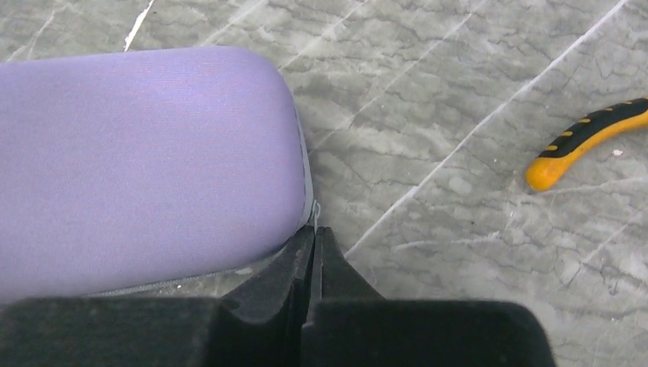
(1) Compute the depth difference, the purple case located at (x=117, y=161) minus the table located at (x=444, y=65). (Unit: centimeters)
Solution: -4.3 centimeters.
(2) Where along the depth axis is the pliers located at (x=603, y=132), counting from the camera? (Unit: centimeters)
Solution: 14.9 centimeters.
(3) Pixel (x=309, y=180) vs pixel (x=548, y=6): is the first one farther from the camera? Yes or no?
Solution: No.
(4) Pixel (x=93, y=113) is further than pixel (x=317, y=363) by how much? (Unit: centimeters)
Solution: 9.5 centimeters.
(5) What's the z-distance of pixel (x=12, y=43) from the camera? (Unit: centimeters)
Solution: 15.9 centimeters.
